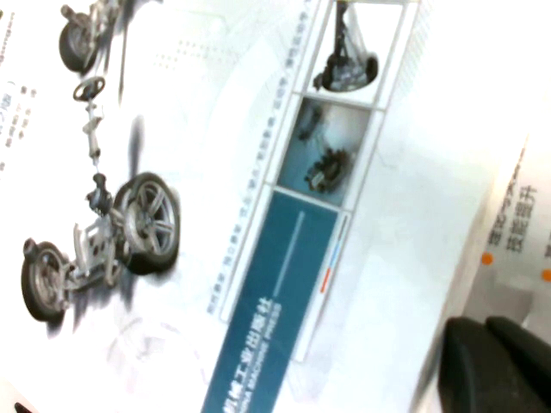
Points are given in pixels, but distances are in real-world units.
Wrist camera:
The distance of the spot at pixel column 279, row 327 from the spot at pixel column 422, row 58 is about 8 centimetres.
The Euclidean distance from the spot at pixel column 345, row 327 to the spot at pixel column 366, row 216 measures 3 centimetres.
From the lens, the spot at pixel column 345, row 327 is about 13 centimetres away.
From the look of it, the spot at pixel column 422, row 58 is 12 centimetres from the camera.
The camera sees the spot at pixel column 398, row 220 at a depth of 12 centimetres.
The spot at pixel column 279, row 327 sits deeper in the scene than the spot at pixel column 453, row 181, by 2 centimetres.
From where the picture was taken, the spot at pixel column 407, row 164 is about 12 centimetres away.
